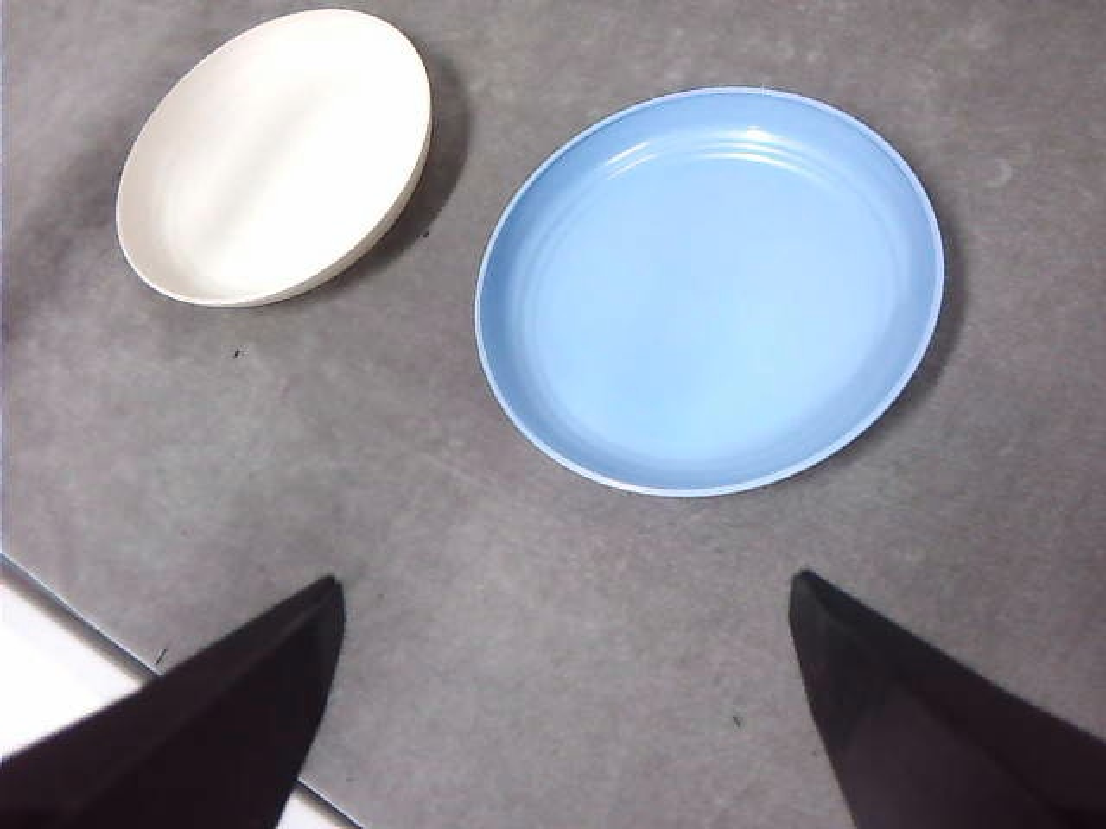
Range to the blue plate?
approximately 35.7 cm
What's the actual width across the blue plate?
approximately 19.9 cm
